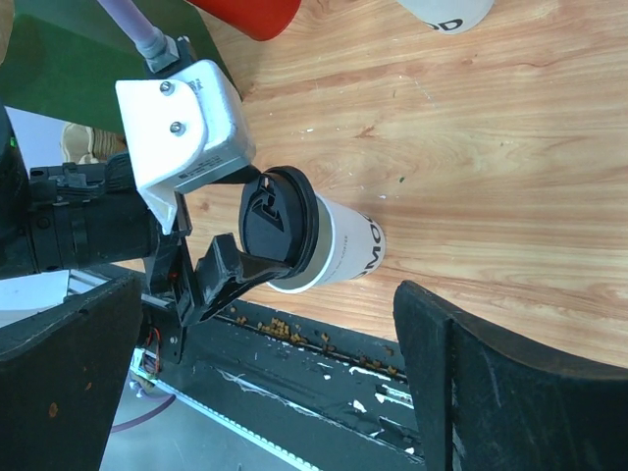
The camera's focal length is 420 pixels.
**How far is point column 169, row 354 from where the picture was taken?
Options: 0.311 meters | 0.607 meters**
0.607 meters

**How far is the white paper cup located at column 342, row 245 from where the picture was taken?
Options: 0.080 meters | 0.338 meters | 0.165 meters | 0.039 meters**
0.338 meters

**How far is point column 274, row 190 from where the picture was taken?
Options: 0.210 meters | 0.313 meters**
0.313 meters

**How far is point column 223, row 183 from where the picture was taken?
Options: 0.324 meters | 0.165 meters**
0.324 meters

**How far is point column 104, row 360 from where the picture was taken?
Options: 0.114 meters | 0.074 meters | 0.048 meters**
0.114 meters

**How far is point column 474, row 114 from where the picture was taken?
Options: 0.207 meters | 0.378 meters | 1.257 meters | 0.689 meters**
0.378 meters

